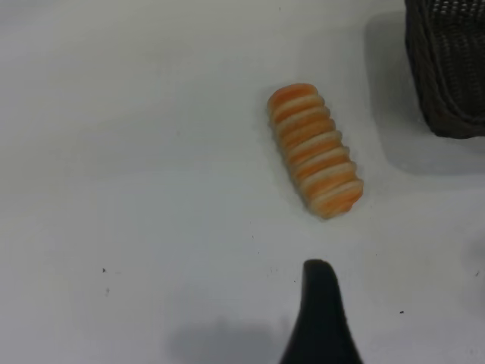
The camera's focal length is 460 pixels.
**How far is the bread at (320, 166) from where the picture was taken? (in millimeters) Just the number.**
457

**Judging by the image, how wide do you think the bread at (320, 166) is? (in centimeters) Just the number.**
6.2

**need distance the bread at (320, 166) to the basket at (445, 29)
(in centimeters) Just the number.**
23.1

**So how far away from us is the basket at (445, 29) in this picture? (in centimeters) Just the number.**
53.1

